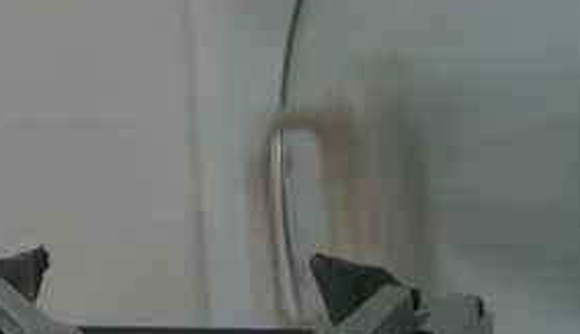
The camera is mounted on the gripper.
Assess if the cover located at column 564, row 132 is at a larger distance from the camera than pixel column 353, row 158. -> no
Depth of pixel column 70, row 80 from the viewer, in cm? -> approx. 59.6 centimetres
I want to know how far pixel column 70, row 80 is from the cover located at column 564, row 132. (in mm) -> approx. 469 millimetres
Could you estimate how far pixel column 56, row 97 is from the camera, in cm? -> approx. 59.3 centimetres
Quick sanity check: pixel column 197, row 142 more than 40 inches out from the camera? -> no
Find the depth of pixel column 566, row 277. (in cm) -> approx. 23.8 centimetres
